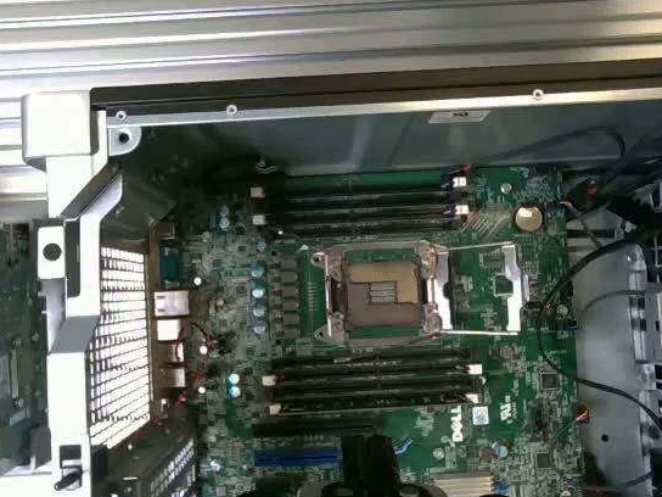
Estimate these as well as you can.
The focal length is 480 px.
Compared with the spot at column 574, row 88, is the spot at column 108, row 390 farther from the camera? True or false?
True.
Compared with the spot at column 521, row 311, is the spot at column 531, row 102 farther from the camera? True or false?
False.
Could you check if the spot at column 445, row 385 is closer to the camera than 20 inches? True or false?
True.
